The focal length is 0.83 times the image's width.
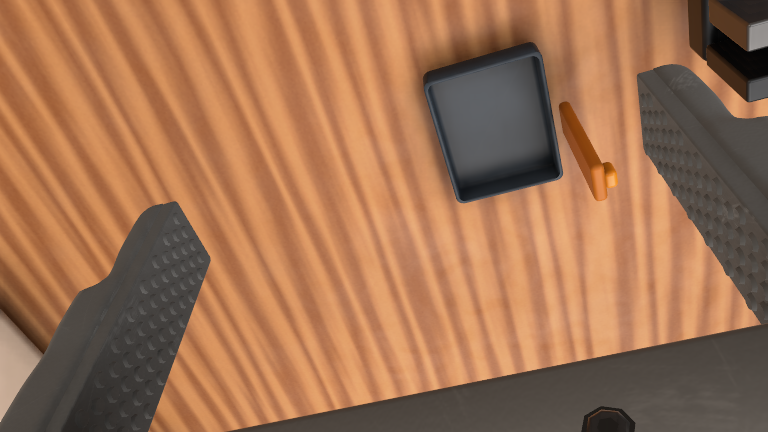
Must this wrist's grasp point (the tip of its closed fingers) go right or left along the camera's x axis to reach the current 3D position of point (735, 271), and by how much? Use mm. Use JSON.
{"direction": "right", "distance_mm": 53}

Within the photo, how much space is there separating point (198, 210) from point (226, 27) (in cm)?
15.9

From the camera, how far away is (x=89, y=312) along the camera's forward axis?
0.127 meters

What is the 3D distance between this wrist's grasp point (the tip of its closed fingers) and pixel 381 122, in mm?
330

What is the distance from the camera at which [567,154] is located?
1.618 feet

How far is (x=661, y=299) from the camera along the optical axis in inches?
22.75

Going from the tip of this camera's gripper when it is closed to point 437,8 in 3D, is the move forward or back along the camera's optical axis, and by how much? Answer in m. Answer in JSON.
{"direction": "forward", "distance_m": 0.276}

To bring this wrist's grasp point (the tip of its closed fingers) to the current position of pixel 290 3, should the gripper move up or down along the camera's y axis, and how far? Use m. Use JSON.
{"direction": "up", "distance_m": 0.133}

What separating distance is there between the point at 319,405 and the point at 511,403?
0.633 meters

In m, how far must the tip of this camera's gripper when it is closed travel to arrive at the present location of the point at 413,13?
0.306

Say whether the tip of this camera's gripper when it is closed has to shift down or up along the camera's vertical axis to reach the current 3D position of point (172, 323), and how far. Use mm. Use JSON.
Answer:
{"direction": "down", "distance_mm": 34}

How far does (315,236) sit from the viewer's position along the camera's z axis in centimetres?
54.0

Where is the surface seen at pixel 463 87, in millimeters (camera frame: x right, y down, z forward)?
(57, -92, 459)

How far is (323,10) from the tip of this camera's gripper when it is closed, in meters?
0.309

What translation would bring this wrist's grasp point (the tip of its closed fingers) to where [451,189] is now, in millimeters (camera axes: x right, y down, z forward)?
(50, -11, 358)

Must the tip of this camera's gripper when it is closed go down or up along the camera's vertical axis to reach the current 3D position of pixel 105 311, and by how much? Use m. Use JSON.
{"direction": "down", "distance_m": 0.029}

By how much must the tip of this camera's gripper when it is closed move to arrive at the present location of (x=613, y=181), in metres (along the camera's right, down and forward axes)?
(0.130, -0.010, 0.220)

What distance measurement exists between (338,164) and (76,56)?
20.2 cm

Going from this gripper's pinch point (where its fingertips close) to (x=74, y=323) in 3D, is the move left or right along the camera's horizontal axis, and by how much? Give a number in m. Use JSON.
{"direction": "left", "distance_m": 0.066}

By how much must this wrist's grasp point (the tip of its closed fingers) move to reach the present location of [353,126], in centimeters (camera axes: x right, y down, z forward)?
(-2.8, -5.7, 32.7)
